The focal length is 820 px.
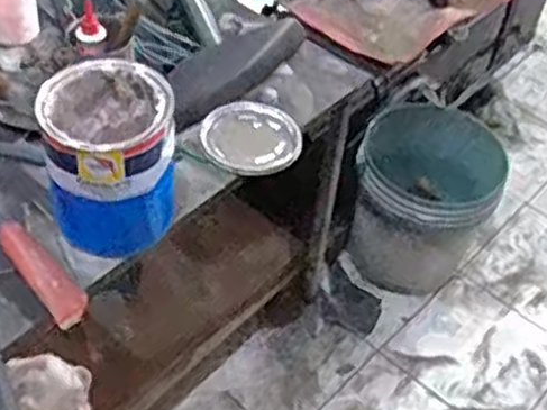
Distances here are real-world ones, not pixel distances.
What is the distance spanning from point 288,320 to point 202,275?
0.229 m

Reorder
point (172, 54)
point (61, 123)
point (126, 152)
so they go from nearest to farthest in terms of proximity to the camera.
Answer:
point (126, 152), point (61, 123), point (172, 54)

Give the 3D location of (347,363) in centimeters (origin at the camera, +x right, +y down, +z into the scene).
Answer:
(16.7, 35.7, 186.9)

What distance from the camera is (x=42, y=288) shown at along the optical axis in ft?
3.485

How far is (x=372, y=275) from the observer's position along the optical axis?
80.24 inches

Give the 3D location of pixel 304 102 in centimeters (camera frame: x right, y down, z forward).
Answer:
(5.5, -17.9, 144.4)

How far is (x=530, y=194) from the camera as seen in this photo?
2483 millimetres

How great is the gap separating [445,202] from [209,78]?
0.870m

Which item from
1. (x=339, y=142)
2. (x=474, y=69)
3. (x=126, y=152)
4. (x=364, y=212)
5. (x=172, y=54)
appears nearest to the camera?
(x=126, y=152)

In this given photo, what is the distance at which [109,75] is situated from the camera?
1.097m

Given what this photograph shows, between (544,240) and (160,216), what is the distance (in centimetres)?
151.1

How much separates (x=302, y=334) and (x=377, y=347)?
193 mm

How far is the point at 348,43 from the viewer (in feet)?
6.799

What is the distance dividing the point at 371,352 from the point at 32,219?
99.9cm

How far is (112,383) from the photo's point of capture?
155.1 centimetres

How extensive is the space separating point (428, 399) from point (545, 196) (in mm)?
905

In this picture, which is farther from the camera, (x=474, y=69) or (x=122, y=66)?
(x=474, y=69)

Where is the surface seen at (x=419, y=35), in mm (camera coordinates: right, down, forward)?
(354, -413, 2025)

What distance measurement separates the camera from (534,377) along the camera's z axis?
6.389 feet

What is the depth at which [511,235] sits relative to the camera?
235.0 centimetres

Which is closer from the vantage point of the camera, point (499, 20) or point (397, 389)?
point (397, 389)

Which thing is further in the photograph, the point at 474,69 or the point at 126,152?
the point at 474,69

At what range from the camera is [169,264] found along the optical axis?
179.3 centimetres
